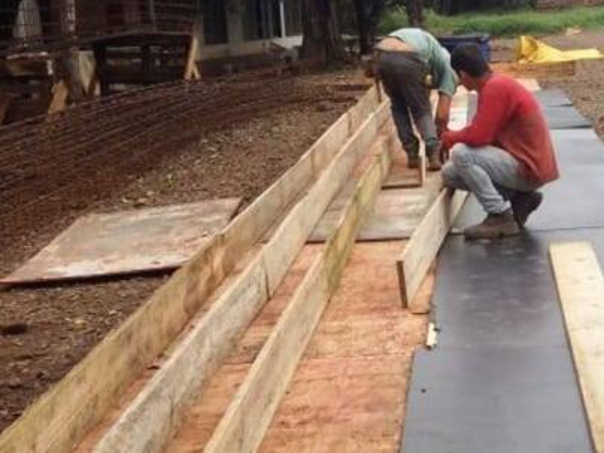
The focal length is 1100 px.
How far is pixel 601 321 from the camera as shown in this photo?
14.9 ft

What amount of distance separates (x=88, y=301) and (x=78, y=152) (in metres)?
4.21

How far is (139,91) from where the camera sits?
12.9m

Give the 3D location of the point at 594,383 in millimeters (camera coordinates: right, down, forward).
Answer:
(1046, 564, 3833)

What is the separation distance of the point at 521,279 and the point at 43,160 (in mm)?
5513

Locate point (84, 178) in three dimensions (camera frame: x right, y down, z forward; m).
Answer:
(-1.80, -0.40, 9.72)

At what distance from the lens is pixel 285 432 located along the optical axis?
3815mm

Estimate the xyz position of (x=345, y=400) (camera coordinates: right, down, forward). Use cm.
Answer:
(16, 64, 406)

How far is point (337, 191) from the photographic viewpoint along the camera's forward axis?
7939 mm

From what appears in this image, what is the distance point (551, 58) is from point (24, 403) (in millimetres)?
15346

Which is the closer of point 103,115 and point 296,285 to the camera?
point 296,285

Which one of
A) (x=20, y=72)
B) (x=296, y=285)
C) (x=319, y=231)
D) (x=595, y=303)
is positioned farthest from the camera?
(x=20, y=72)

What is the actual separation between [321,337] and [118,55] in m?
12.0

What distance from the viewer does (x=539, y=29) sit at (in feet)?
123

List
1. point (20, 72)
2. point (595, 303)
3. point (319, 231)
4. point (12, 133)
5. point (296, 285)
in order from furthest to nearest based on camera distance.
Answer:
point (20, 72)
point (12, 133)
point (319, 231)
point (296, 285)
point (595, 303)

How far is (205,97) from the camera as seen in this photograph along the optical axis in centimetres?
1360

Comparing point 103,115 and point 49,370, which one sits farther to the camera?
point 103,115

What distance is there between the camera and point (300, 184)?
7.92 m

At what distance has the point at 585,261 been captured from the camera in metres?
5.48

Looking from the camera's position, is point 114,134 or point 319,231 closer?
point 319,231

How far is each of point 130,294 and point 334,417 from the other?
8.63 feet

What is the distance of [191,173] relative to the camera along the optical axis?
10.2m

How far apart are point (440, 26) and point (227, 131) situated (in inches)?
1213
